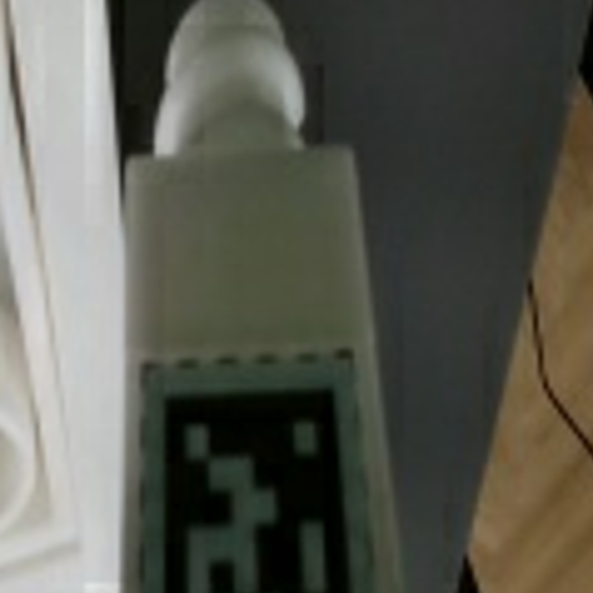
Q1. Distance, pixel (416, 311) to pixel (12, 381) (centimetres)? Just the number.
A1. 14.1

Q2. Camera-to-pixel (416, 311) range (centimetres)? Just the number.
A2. 28.6

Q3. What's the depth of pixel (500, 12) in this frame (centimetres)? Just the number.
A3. 24.6

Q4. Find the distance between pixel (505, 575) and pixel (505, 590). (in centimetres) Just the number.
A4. 3.5

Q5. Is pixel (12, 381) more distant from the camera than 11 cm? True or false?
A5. true

